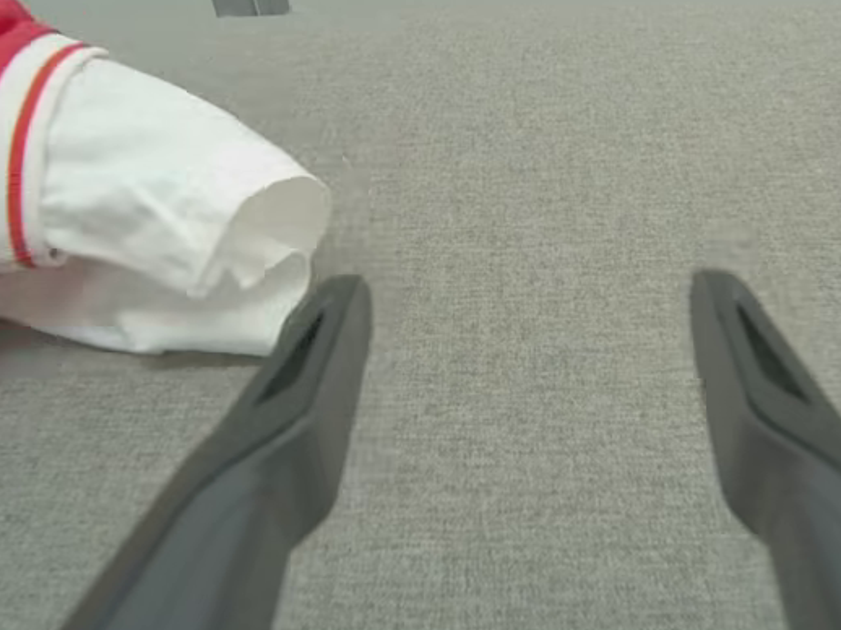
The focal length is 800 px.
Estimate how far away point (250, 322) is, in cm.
21.8
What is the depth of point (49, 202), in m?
0.203
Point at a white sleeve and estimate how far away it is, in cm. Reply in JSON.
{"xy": [177, 208], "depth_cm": 20.0}
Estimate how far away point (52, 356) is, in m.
0.226
